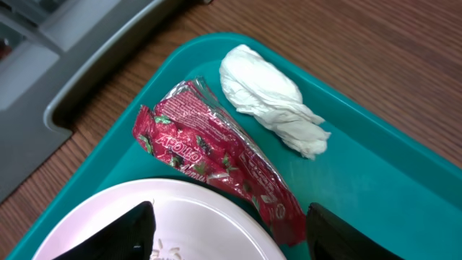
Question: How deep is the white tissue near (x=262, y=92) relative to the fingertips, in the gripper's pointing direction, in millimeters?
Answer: ~71 millimeters

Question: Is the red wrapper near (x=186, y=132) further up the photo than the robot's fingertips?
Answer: yes

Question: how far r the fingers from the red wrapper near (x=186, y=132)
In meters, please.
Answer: ~0.08 meters

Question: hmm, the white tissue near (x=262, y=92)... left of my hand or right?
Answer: right

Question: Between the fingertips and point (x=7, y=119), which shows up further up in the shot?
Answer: point (x=7, y=119)

